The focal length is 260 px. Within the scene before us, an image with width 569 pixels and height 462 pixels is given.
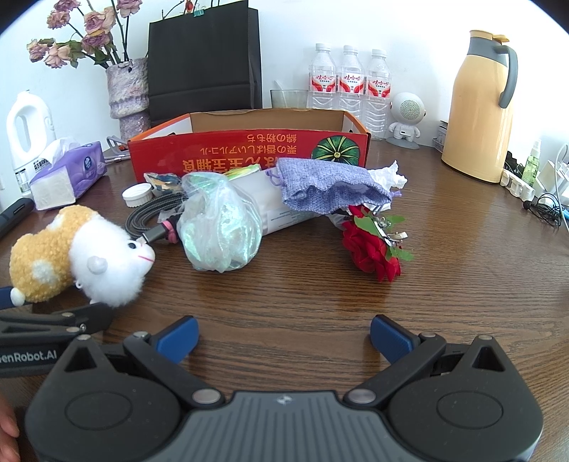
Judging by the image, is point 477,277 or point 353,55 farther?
point 353,55

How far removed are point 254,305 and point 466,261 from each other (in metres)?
0.195

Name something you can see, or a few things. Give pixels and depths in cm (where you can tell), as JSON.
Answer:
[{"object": "black cable", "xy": [149, 213]}, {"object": "purple cloth pouch", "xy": [327, 185], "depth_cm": 18.5}, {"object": "small robot speaker", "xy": [407, 117], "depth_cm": 48.9}, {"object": "clear plastic bag", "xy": [221, 231]}, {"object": "yellow thermos", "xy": [479, 117], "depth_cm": 33.5}, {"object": "black bag", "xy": [206, 60], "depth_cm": 42.4}]

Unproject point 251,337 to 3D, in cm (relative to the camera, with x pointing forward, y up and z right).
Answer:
(15.3, -4.9, -2.0)

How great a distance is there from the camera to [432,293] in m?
0.179

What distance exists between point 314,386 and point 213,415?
0.092m

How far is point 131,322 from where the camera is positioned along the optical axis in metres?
0.157

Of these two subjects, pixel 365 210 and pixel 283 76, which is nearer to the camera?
pixel 365 210

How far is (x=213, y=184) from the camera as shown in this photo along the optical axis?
0.164 metres

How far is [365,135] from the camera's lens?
0.280 meters

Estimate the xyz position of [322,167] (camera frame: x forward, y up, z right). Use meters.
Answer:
(0.224, 0.079, 0.032)

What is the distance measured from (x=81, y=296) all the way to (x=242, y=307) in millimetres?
142

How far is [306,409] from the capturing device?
2.03 inches

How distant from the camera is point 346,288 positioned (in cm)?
18.4

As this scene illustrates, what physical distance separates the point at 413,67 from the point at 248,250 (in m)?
0.625

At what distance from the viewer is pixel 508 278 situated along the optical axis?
18.7cm

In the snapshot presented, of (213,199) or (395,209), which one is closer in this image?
(213,199)

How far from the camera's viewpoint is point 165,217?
25.2 centimetres
